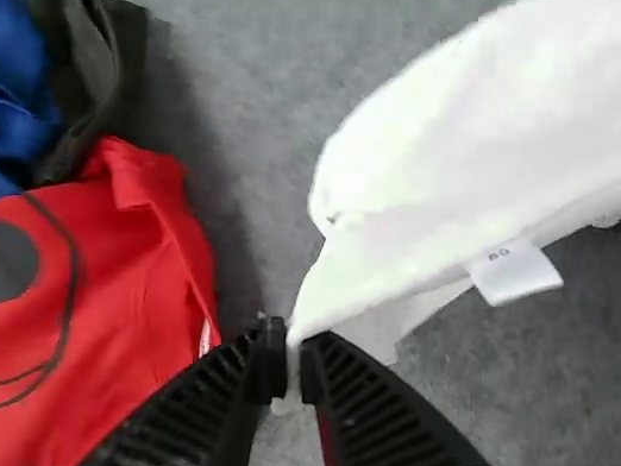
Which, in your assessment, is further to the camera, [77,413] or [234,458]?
[77,413]

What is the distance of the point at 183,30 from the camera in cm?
33.7

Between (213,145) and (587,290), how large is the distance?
0.717 ft

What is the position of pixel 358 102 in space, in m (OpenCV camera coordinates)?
(0.027, -0.074, 0.309)

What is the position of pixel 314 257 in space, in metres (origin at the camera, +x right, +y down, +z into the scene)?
(0.002, 0.014, 0.298)

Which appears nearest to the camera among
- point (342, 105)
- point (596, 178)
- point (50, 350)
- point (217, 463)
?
point (217, 463)

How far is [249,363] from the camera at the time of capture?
0.373 ft

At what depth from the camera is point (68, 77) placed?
292 millimetres

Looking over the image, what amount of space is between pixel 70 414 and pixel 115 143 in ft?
0.444

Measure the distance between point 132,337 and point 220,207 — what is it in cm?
9.2

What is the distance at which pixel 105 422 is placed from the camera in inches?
10.84

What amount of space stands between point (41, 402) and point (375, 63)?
0.812ft

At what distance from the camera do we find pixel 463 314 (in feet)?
0.918

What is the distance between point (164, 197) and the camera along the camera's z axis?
261mm

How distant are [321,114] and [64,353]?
0.183 m

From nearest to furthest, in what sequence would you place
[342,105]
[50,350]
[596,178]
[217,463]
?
[217,463], [596,178], [50,350], [342,105]

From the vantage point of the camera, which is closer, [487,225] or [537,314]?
[487,225]

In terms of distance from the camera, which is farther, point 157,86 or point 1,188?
point 157,86

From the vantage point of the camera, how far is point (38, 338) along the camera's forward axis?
24.6cm

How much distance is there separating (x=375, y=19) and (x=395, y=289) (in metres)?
0.219

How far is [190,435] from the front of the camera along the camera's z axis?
0.090 m

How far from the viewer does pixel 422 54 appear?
1.005 feet

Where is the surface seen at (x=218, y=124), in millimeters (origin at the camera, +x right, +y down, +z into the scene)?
(-55, -65, 323)
